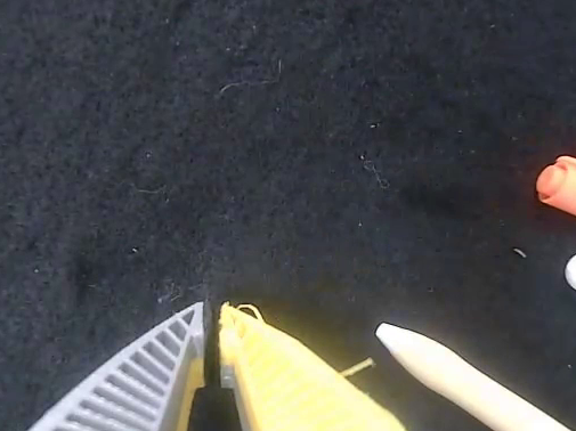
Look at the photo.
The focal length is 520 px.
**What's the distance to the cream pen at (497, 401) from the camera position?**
12.5 centimetres

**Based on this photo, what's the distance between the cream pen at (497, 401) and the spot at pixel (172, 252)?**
8.7 centimetres

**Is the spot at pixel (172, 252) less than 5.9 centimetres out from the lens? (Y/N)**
N

